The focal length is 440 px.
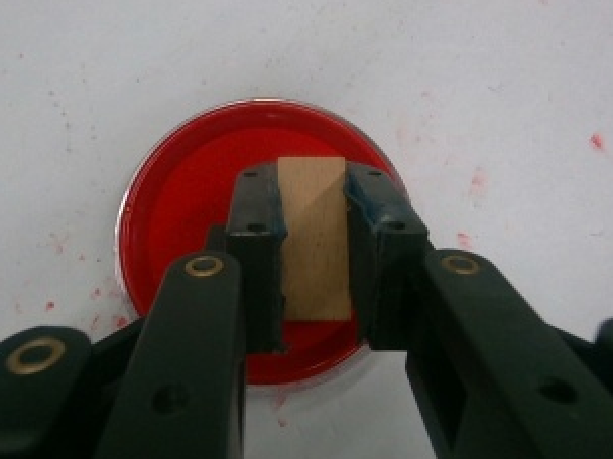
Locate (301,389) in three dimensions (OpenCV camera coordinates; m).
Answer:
(-0.002, 0.044, 0.119)

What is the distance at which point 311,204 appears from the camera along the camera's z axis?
0.103 metres

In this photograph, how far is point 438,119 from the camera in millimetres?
138

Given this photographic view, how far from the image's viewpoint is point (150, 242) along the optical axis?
113 mm

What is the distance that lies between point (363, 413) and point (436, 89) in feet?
0.328

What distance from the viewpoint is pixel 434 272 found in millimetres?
78

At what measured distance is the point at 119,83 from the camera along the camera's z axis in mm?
134

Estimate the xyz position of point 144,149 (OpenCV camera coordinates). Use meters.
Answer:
(-0.049, -0.024, 0.130)

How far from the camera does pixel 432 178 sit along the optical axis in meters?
0.134

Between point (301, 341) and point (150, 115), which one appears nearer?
point (301, 341)

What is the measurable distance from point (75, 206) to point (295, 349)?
3.02 inches

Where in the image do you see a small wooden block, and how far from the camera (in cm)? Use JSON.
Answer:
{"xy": [317, 234], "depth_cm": 10.3}

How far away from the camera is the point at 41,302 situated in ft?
0.391

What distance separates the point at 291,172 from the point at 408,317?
4.2 cm

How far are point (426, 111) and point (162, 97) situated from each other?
0.083m

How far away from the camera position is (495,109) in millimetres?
140

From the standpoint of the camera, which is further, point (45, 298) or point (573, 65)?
point (573, 65)

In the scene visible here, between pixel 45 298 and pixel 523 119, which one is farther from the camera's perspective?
pixel 523 119
